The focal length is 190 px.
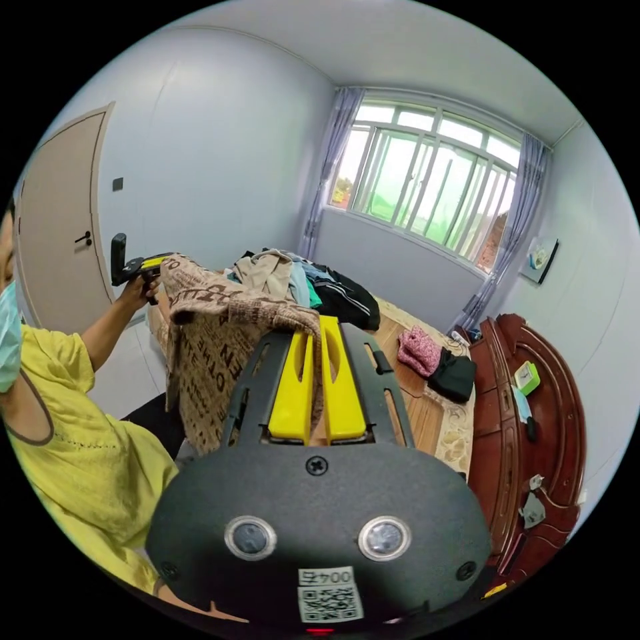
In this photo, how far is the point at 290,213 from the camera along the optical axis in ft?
7.661

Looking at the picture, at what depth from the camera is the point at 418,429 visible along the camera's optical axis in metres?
0.773

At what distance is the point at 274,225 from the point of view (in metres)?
2.259

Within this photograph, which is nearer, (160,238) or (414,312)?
(160,238)

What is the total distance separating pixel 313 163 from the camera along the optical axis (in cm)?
203.1

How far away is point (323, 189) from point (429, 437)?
292.1 cm

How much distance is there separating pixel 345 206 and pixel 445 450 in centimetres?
285.6

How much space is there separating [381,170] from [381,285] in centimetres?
157.5

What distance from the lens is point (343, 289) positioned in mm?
1231

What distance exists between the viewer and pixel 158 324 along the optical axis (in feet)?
3.169

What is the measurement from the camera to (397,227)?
80.44 inches

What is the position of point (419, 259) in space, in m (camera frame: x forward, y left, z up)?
(2.000, -1.237, 0.805)

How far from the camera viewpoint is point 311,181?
7.242ft

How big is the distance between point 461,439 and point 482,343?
961 millimetres

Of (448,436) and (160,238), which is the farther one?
(160,238)

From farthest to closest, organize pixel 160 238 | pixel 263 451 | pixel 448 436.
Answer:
pixel 160 238, pixel 448 436, pixel 263 451

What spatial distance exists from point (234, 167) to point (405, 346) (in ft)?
7.427

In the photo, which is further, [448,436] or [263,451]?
[448,436]

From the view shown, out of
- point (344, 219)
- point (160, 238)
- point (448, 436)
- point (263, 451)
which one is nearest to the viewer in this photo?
point (263, 451)

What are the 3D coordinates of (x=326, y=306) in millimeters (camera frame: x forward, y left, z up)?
(1180, -57, 124)

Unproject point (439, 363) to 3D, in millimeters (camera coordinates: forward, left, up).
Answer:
(1039, -781, -238)

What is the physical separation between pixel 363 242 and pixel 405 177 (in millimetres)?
1037

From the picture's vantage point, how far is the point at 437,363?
1029mm
